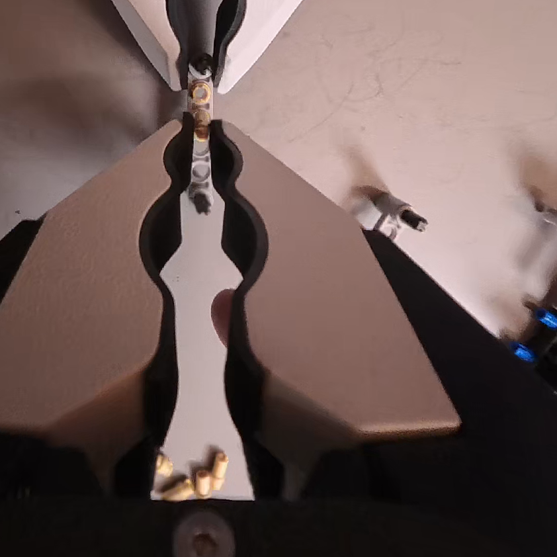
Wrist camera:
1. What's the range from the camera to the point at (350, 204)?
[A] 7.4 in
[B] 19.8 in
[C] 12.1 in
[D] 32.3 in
[A] 7.4 in
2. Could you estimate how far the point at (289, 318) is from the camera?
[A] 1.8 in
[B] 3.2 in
[B] 3.2 in
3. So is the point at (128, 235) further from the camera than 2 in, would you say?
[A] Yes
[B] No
[A] Yes
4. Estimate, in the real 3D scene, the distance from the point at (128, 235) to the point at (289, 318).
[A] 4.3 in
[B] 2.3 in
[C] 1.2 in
[C] 1.2 in
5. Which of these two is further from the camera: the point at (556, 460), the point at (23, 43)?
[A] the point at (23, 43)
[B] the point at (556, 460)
[A] the point at (23, 43)
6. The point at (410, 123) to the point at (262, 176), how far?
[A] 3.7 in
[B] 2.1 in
[A] 3.7 in
